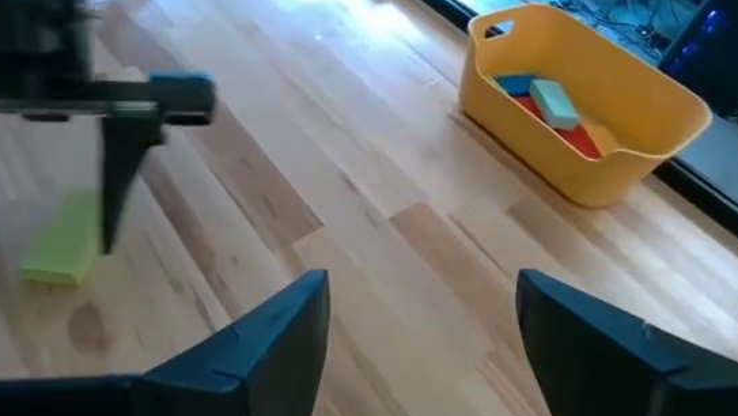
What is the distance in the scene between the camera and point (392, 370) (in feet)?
0.85

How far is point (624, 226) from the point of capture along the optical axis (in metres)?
0.38

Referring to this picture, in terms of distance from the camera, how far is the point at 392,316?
283mm

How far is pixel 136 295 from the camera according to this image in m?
0.26

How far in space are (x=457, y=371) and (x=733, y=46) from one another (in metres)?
2.72

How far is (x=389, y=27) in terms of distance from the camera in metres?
0.52

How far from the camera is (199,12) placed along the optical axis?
464 millimetres

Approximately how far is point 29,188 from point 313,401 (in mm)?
298

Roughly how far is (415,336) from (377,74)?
0.919 feet

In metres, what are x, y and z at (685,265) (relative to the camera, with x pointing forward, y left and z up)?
(0.359, -0.266, -0.049)

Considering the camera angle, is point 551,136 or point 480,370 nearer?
point 480,370

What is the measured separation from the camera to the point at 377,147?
381 millimetres

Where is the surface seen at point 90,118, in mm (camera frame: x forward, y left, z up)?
(343, 212, 68)

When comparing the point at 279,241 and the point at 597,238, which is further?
the point at 597,238

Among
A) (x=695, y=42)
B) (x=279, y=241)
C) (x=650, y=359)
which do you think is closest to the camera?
(x=650, y=359)

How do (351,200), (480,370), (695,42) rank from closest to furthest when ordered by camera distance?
(480,370) → (351,200) → (695,42)

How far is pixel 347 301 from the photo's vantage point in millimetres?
284

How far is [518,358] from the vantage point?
0.917 feet

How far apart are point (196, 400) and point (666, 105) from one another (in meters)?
0.47

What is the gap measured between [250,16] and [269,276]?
1.046ft

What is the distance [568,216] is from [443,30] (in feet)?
0.95

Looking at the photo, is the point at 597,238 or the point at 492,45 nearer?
the point at 597,238

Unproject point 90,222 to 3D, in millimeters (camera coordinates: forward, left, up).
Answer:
(276, 171, -9)
